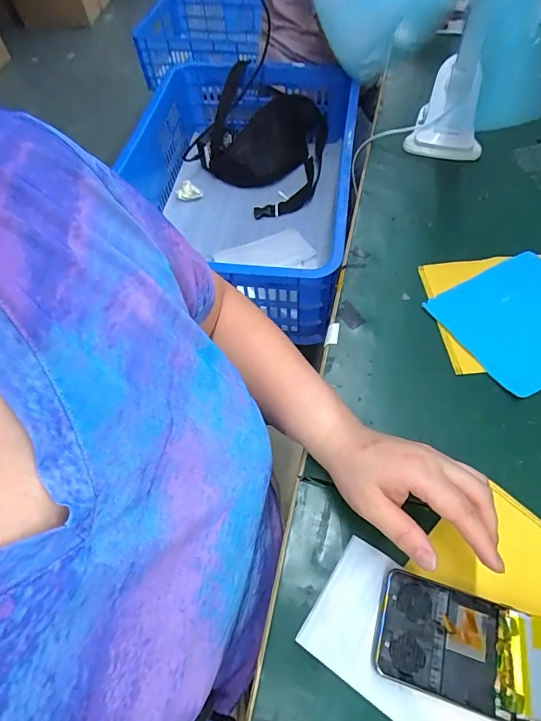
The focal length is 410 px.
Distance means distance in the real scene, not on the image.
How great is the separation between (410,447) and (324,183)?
81.9 centimetres

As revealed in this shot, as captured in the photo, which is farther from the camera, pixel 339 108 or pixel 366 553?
pixel 339 108

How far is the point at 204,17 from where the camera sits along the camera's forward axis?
1.624 m

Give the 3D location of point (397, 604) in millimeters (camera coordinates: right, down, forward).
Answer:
(100, 191, 321)

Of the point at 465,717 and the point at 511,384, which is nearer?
the point at 465,717

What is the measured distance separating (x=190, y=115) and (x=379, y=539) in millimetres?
988

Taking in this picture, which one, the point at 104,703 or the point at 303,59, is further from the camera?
the point at 303,59

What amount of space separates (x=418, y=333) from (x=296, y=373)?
0.541ft

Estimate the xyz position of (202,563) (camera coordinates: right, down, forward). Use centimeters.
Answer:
(-4.1, 12.2, 24.8)

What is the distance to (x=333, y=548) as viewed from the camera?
13.75 inches

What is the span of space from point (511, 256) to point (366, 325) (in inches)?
8.40

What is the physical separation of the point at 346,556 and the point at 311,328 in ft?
1.330

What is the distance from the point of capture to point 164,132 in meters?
0.920

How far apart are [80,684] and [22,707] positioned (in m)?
0.028

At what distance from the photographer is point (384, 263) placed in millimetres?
520

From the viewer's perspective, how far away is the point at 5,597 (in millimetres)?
163

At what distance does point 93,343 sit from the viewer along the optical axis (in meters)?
0.205

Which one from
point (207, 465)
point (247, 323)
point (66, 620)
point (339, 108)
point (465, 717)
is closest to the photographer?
point (66, 620)

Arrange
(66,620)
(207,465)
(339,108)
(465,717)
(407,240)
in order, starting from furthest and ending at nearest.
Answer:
(339,108) > (407,240) > (465,717) > (207,465) > (66,620)

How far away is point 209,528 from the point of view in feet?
0.830

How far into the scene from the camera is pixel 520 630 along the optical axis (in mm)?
294

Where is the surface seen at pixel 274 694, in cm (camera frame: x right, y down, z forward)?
(0.3, 24.8, 30.4)

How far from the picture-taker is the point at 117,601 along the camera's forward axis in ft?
0.666
